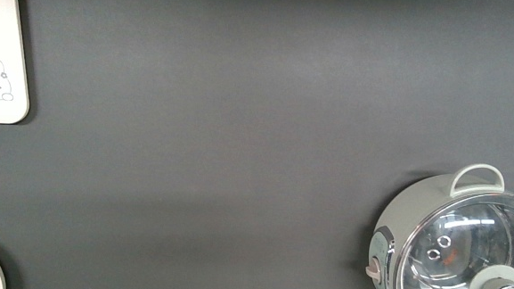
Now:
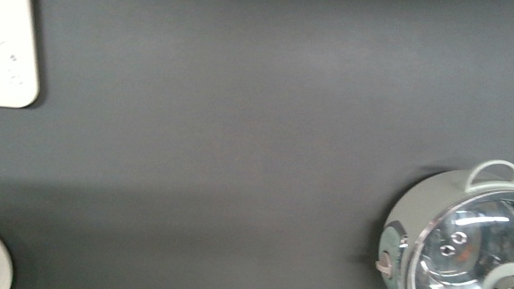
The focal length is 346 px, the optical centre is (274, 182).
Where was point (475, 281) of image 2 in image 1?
[464, 284]
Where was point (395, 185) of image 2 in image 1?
[383, 191]
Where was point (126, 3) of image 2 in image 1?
[114, 19]
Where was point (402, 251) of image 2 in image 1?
[390, 256]
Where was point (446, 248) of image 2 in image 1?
[432, 252]
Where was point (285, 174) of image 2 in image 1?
[274, 182]
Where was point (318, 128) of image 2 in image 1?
[305, 137]
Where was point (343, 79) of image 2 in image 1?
[328, 88]
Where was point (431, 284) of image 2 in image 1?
[422, 288]
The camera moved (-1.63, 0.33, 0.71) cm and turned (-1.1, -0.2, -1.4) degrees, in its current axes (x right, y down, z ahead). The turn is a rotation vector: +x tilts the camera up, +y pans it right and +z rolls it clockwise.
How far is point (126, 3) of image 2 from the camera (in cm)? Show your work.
In image 1: (114, 19)
Lens distortion: small
Without the rotation = (114, 19) rotated by (1.1, 0.2, 1.4) degrees = (118, 7)
Shift in x = 118 - 126 = -8 px, too small to triangulate
Depth ≈ 51.3 cm
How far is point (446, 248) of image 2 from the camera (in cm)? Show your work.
In image 1: (432, 252)
Lens distortion: small
Without the rotation = (432, 252) rotated by (1.1, 0.2, 1.4) degrees = (431, 249)
Shift in x = 431 - 446 = -15 px
Pixels from centre = 431 - 274 = 157 px
Depth = (focal length × move right - pixels from centre × move ahead) / shift = (346 × (-1.63) - 157 × 0.71) / (-15) = (-563.98 - 111.47) / (-15) = -675.45 / (-15) = 45.0 cm
